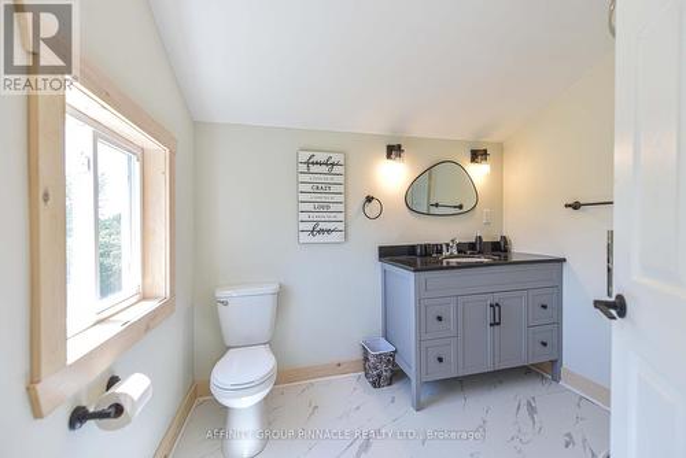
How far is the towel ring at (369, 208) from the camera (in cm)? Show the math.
Endpoints: (371, 195), (371, 220)
Real size ≈ 19.6 cm
Apparent size = 220 - 195 = 25 px
Focal length ≈ 310 px
Distance from the camera = focal length · real size / apparent size = 310 · 19.6 / 25 = 243.0 cm
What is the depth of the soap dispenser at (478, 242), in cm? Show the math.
Endpoints: (478, 232), (478, 253)
Real size ≈ 18.6 cm
Apparent size = 253 - 232 = 21 px
Distance from the camera = focal length · real size / apparent size = 310 · 18.6 / 21 = 274.6 cm
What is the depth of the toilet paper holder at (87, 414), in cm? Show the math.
Endpoints: (68, 425), (120, 380)
Real size ≈ 19.3 cm
Apparent size = √((120 - 68)² + (425 - 380)²) = 69 px
Distance from the camera = focal length · real size / apparent size = 310 · 19.3 / 69 = 86.7 cm
